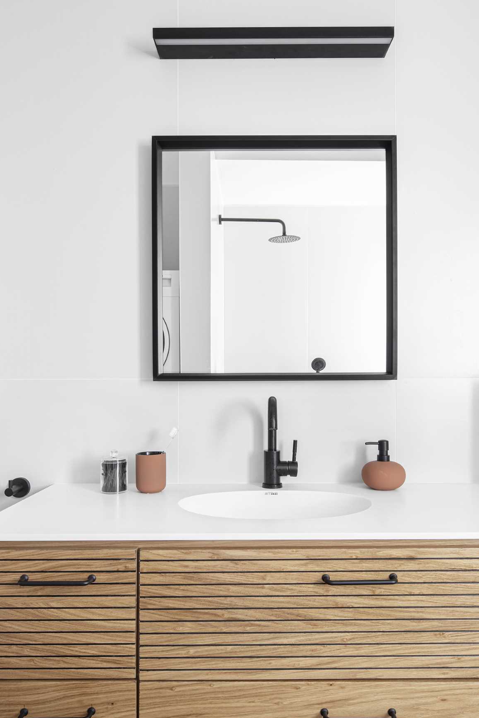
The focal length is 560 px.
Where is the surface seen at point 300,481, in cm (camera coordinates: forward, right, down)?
(170, 19, 38)

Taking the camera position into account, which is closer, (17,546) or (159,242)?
(17,546)

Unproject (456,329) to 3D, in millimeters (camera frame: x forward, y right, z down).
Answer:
(1696, 667, -90)

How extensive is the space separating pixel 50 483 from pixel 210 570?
78 cm

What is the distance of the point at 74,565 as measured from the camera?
1.18 m

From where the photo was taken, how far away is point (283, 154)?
1.74m

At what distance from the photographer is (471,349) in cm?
169

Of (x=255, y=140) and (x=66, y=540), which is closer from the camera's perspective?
(x=66, y=540)

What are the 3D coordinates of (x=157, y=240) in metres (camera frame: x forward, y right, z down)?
(1.74, -0.24, -0.35)

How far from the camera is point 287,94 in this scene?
1.75 m

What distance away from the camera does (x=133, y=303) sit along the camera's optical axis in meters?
1.76

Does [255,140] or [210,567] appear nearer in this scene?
[210,567]

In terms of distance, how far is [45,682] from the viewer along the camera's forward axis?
1.16m

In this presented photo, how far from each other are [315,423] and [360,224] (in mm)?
618

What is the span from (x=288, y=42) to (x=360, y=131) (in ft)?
1.08

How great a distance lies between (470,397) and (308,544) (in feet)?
2.68

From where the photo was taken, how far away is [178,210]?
1767 millimetres

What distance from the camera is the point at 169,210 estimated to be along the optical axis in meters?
1.76

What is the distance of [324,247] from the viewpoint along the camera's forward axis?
1.72 metres

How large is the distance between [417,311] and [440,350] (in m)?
0.14

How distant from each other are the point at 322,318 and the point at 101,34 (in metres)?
1.08
